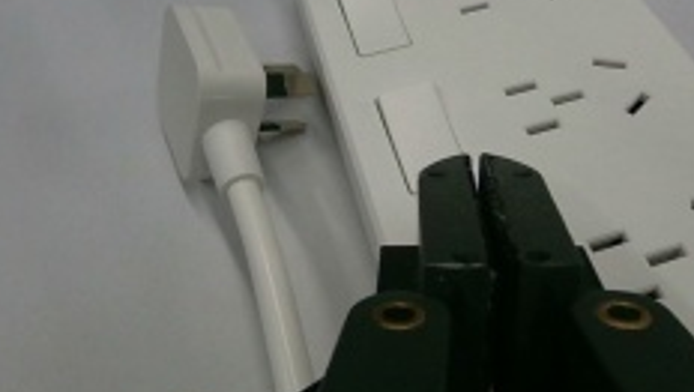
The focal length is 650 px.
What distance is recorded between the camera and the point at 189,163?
0.536ft

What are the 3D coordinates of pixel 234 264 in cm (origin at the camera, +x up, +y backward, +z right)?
(-1.6, -15.9, -2.6)

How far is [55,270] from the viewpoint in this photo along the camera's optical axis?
0.541 ft

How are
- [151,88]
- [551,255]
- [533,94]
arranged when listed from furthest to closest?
[151,88], [533,94], [551,255]

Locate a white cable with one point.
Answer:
(273, 270)

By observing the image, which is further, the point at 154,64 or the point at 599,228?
the point at 154,64

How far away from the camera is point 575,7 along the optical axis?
6.33 inches

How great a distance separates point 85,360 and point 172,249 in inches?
1.20

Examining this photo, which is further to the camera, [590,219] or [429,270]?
[590,219]

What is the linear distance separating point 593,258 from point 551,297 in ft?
0.179

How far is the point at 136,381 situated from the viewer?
0.145 m

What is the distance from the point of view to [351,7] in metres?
0.170

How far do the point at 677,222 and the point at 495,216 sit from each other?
5.9 centimetres

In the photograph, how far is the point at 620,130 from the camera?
0.447 feet

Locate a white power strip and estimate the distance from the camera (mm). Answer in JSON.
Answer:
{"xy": [563, 64], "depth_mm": 150}

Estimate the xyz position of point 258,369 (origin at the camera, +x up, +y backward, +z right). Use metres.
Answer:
(-0.037, -0.143, -0.018)

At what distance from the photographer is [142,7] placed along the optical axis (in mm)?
222

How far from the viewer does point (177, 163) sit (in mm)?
173
